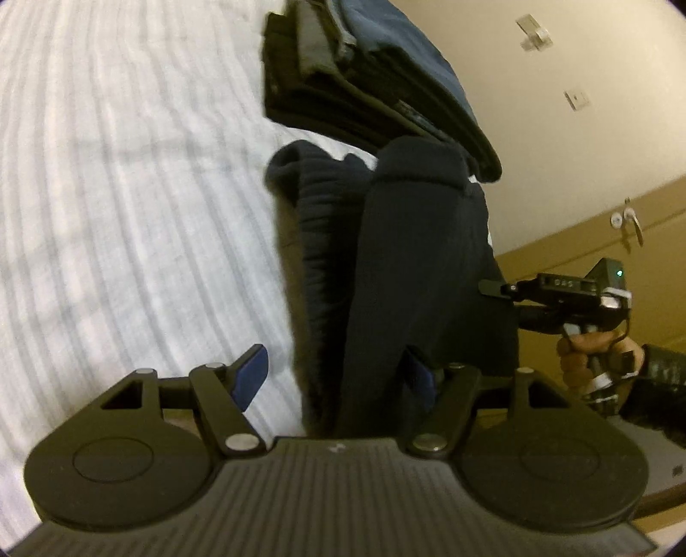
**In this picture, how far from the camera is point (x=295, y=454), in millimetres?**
Approx. 61 millimetres

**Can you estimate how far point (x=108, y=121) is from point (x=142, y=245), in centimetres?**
Approx. 8.8 centimetres

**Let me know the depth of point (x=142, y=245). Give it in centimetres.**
Approx. 15.6 centimetres

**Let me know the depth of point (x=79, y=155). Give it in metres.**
Approx. 0.127 metres

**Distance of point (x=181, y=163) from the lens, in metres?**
Approx. 0.182 metres

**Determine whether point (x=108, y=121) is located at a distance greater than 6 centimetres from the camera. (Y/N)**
Y

